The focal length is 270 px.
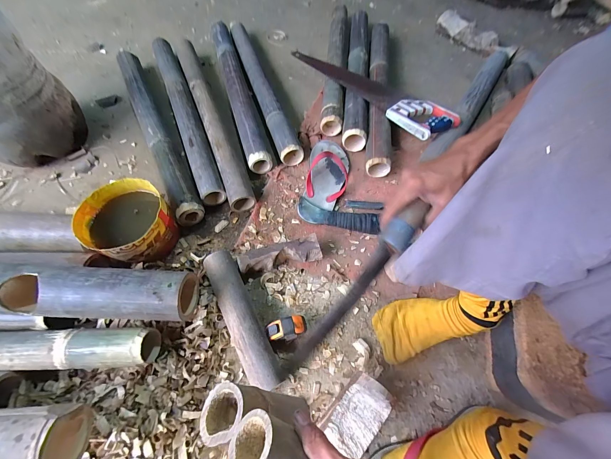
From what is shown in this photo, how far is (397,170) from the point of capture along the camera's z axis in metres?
0.64

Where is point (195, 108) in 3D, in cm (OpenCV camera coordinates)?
(-29.2, -32.1, 70.9)

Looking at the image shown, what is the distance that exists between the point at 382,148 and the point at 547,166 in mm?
462

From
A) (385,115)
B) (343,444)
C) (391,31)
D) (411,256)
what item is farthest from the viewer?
(391,31)

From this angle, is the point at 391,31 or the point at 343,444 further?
the point at 391,31

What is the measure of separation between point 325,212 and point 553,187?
1.358 ft

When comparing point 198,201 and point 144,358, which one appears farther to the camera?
point 198,201

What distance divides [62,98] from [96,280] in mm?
503

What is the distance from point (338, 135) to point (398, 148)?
0.506 feet

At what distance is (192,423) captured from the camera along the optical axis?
0.40 meters

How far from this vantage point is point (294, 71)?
0.83m

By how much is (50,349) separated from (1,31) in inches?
22.90

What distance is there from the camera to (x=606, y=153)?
146 millimetres

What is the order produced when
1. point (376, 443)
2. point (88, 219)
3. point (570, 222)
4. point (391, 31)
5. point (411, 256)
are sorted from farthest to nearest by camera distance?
1. point (391, 31)
2. point (88, 219)
3. point (376, 443)
4. point (411, 256)
5. point (570, 222)

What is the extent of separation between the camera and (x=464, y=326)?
427 millimetres

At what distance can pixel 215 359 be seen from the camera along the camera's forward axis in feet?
1.50

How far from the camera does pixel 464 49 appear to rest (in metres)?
0.86

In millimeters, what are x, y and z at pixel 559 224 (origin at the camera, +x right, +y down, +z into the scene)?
(180, -4, 189)

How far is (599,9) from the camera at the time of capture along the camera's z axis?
875mm

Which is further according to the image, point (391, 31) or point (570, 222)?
point (391, 31)

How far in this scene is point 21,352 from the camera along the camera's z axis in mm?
390

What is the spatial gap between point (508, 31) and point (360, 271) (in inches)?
40.19

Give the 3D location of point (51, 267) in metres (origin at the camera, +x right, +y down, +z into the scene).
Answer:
(-0.392, 0.059, 0.411)
